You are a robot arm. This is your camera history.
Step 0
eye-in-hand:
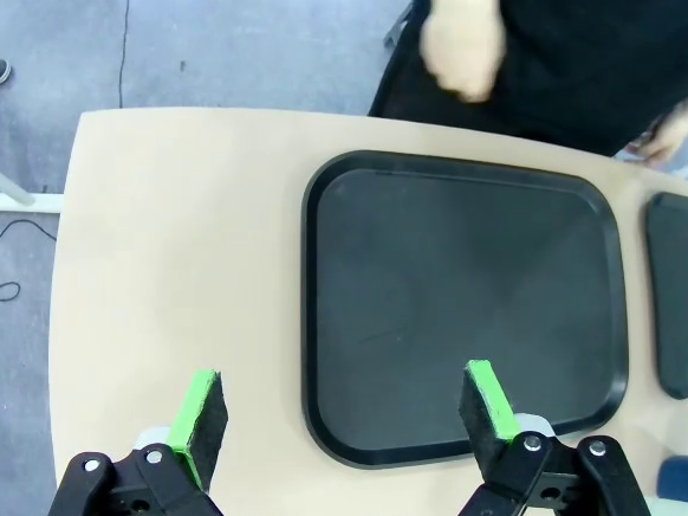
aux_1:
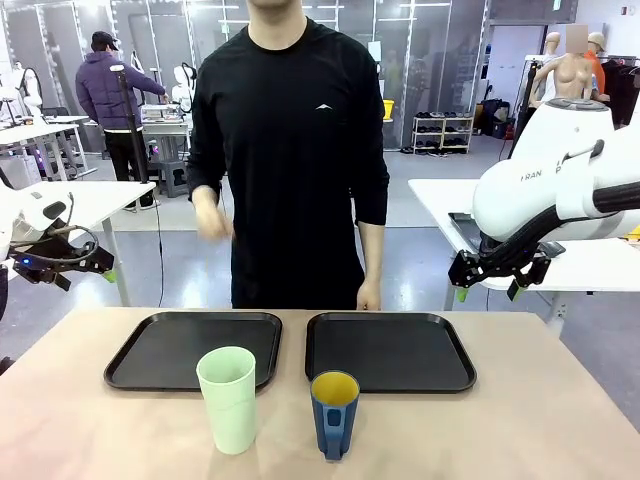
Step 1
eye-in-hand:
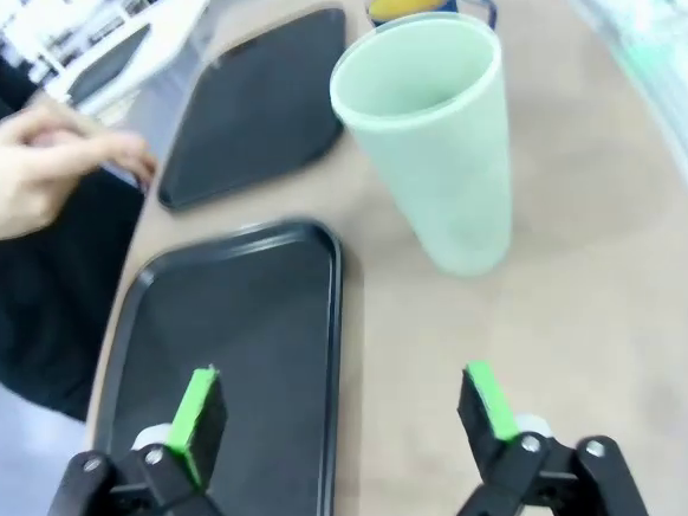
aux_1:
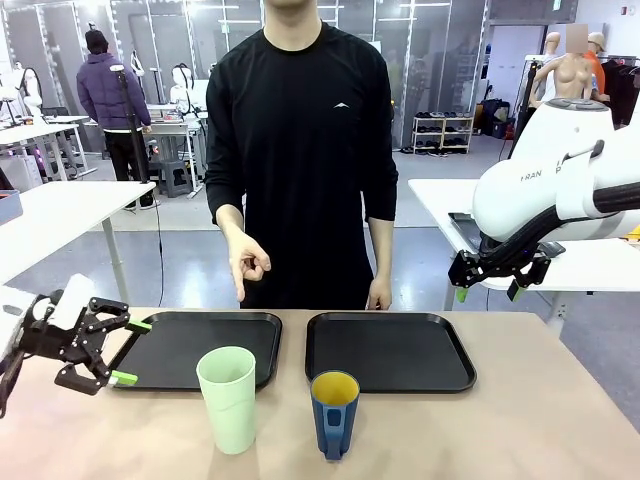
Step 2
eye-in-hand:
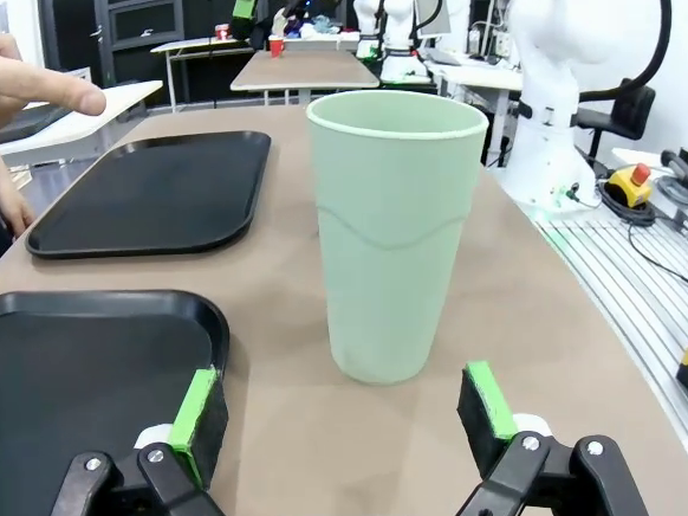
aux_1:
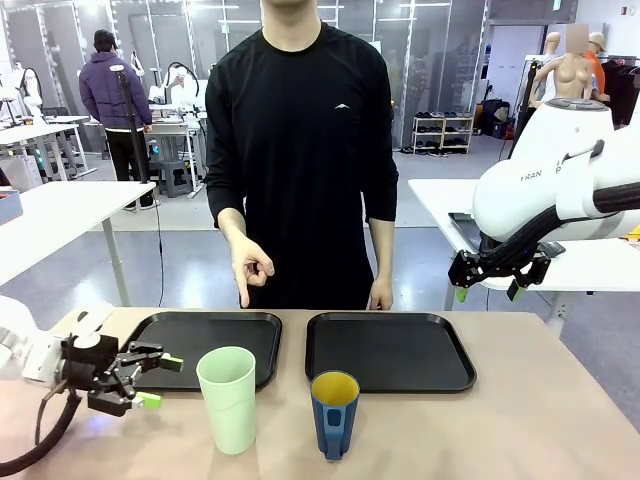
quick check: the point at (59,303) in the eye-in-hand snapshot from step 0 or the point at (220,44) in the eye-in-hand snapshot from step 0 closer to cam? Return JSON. {"answer": "point at (59,303) in the eye-in-hand snapshot from step 0"}
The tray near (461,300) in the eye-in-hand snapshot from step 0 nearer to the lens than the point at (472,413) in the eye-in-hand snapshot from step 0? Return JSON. {"answer": false}
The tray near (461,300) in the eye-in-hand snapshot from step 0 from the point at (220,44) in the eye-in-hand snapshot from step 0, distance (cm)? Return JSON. {"answer_cm": 135.6}
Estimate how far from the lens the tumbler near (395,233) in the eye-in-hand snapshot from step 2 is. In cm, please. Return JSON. {"answer_cm": 19.2}
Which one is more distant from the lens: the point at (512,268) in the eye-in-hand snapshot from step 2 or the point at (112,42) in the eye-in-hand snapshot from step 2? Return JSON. {"answer": "point at (112,42) in the eye-in-hand snapshot from step 2"}
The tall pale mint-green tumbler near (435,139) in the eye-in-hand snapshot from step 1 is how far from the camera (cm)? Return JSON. {"answer_cm": 18.4}
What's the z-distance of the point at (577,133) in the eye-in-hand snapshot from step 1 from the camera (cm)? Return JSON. {"answer_cm": 32.5}
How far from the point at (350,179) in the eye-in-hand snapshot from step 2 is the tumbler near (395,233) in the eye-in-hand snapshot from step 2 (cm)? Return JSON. {"answer_cm": 3.2}
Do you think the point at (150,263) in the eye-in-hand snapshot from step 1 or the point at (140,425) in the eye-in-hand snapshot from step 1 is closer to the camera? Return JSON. {"answer": "point at (140,425) in the eye-in-hand snapshot from step 1"}
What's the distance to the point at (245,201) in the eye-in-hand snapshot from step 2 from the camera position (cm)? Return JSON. {"answer_cm": 46.6}
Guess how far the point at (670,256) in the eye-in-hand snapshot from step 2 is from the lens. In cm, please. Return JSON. {"answer_cm": 65.7}
